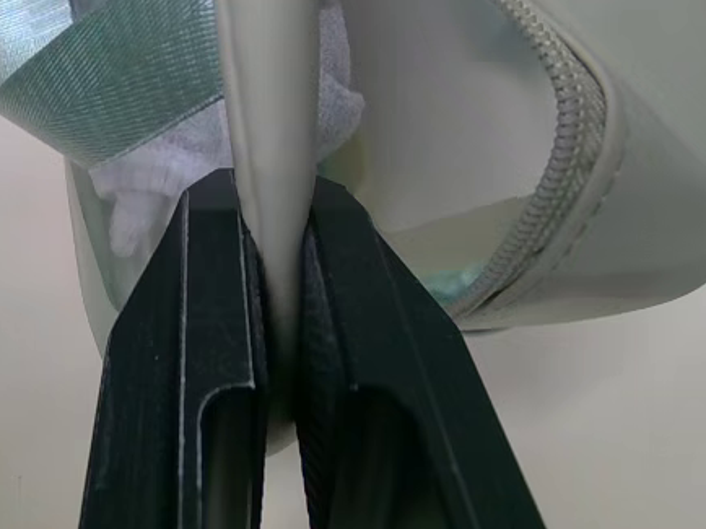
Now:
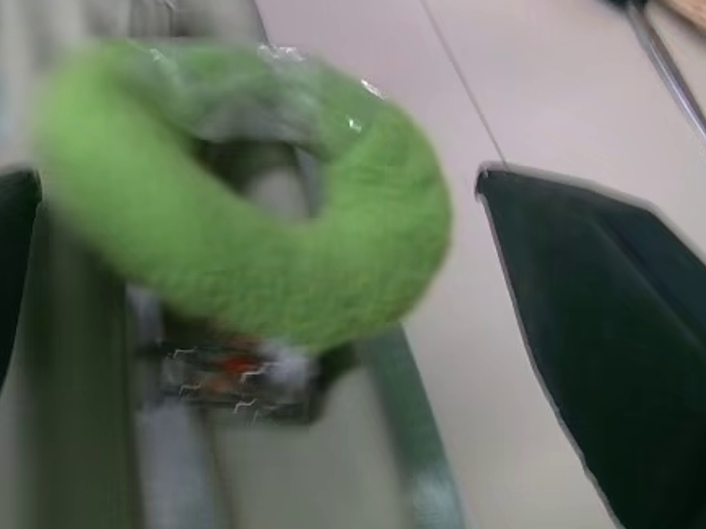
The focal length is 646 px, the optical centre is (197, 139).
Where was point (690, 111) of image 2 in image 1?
out of view
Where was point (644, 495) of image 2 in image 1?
on the gripper
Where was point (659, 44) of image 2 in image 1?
out of view
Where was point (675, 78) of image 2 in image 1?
out of view
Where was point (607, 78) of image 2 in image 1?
out of view
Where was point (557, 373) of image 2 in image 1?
on the gripper
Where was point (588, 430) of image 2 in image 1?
on the gripper
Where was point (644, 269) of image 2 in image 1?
on the gripper
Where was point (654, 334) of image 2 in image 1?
on the gripper
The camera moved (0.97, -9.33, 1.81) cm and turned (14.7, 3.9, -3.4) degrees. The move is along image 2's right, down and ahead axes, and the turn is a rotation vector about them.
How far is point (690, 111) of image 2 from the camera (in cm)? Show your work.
In image 1: out of view, so can't triangulate
Estimated depth: about 36.4 cm
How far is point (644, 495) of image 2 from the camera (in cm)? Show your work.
In image 1: it moves with the camera, so can't triangulate
Estimated depth: about 6.4 cm
